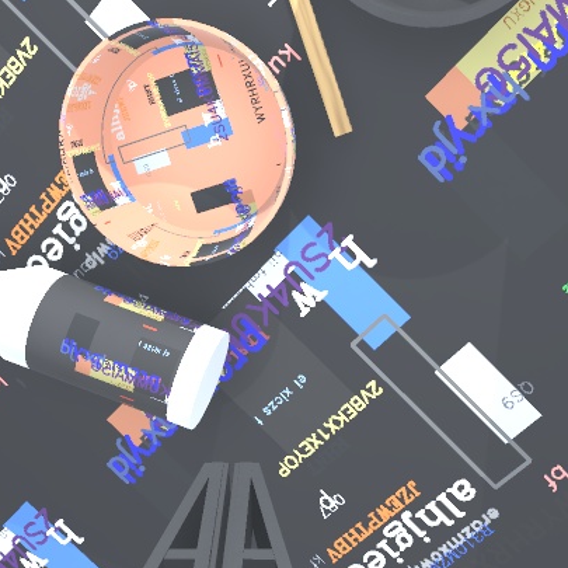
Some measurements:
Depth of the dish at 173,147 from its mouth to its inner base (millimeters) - 45mm
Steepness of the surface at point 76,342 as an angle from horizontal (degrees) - 14°
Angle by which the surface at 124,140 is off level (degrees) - 0°
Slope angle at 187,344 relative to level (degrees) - 55°
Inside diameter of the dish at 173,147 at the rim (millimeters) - 129mm
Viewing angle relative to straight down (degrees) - 18°
